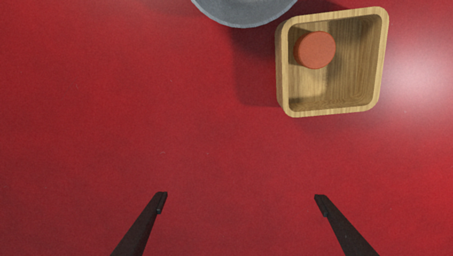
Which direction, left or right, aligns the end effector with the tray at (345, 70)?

right

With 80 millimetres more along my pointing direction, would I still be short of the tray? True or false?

true

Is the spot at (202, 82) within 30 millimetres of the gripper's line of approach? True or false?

false

